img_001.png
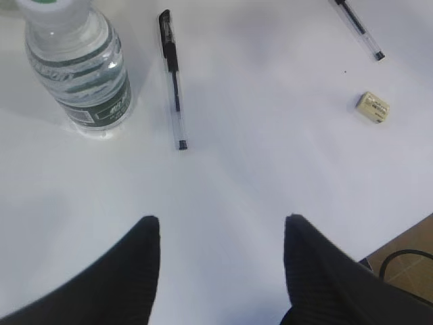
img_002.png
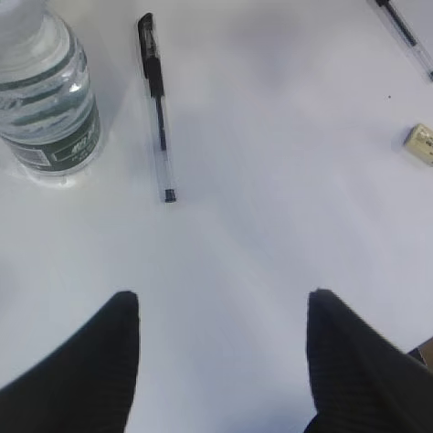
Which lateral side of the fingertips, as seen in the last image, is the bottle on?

left

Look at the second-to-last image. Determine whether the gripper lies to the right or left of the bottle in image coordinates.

right

